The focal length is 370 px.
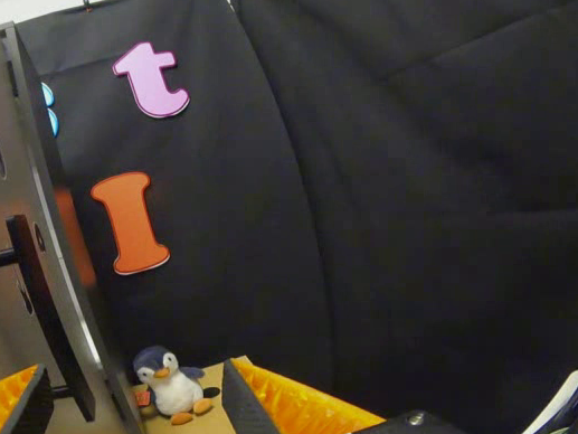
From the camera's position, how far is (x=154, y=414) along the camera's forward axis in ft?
2.16

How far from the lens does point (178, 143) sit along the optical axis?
3.007 feet

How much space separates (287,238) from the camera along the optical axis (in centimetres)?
101.7

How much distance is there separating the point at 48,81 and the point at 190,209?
58.1 cm

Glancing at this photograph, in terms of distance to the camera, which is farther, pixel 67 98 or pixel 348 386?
pixel 348 386

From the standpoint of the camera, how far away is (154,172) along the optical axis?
0.89 m

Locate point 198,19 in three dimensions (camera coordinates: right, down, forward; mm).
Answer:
(-215, -702, 969)

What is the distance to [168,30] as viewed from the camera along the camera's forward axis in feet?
3.06

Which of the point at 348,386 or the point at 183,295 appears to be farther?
the point at 348,386

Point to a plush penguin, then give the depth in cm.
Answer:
(171, 384), 64.3 cm

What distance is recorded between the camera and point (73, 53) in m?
0.82

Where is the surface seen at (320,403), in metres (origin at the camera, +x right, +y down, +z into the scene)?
(0.018, 0.071, 0.113)

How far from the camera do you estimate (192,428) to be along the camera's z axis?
2.002 feet

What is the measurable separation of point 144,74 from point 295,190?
1.834ft

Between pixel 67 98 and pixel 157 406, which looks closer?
pixel 157 406

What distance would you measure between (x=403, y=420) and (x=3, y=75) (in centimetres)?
50.7

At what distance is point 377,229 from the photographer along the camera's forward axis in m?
0.93

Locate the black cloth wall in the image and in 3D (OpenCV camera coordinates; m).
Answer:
(410, 225), at (0.300, 0.022, 0.851)

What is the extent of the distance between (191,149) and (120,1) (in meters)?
0.62

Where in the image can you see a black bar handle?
(44, 317)
